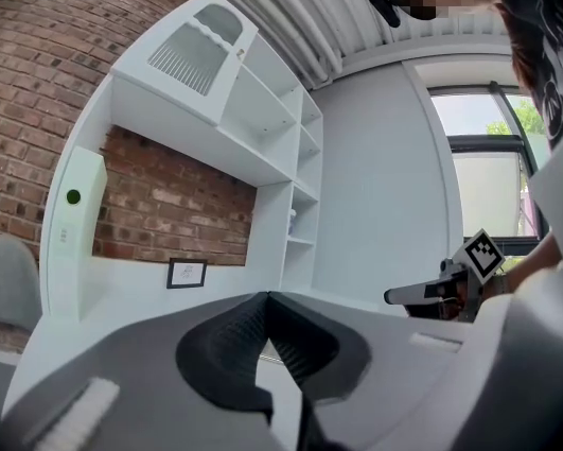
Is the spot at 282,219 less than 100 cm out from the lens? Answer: yes
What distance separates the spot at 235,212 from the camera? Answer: 82.8 cm
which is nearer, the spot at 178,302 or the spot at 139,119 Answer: the spot at 139,119
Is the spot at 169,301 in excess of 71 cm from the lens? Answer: no
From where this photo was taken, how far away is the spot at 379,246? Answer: 92.6 cm
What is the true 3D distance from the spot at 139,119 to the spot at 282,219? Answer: 63.7 cm
